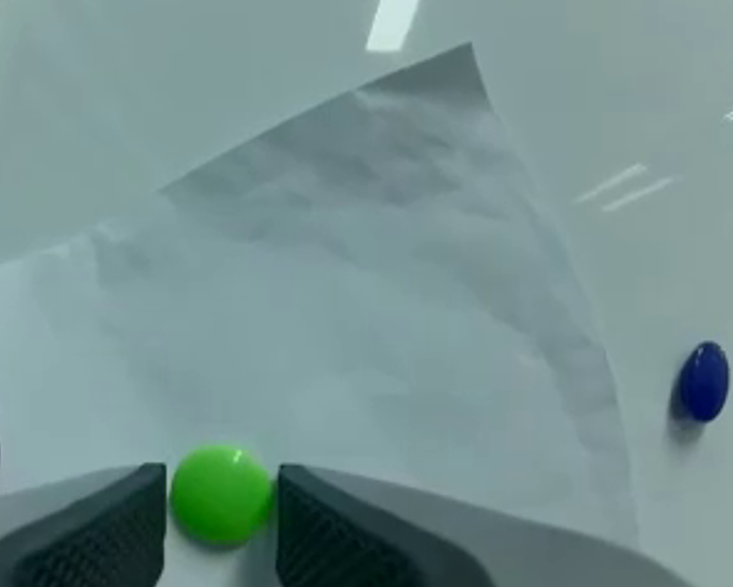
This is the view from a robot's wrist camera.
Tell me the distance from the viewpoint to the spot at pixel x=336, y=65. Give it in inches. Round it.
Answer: 5in.
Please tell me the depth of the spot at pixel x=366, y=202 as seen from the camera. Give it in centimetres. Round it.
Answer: 12cm.
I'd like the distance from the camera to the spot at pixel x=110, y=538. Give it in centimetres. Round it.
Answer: 6cm.
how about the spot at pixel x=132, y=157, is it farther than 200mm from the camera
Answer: No.
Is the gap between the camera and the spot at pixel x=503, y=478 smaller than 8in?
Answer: Yes.
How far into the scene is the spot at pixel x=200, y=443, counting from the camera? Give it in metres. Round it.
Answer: 0.10m.
